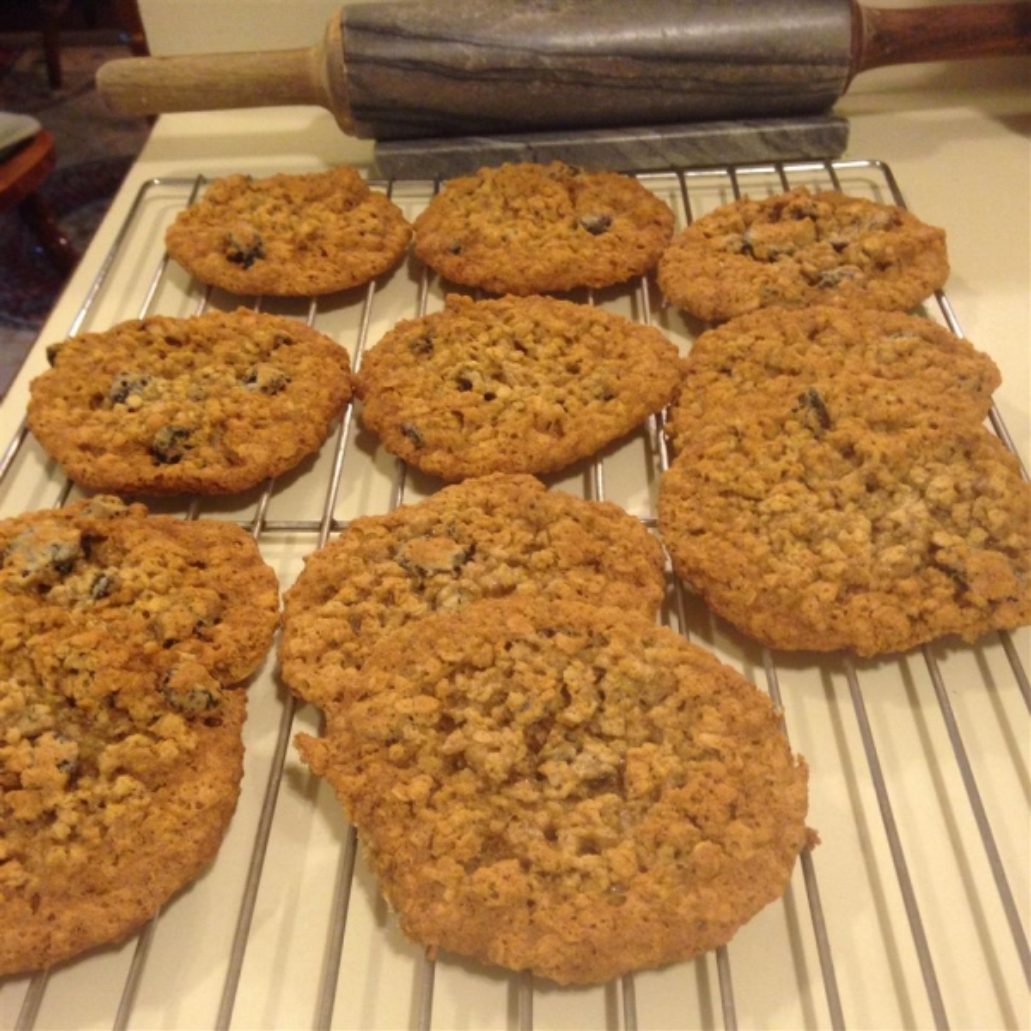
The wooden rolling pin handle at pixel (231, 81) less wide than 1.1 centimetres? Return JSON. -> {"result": false}
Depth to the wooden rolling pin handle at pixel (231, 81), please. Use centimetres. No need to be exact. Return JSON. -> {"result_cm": 67}
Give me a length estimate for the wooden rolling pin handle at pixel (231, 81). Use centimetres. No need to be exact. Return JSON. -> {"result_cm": 11}
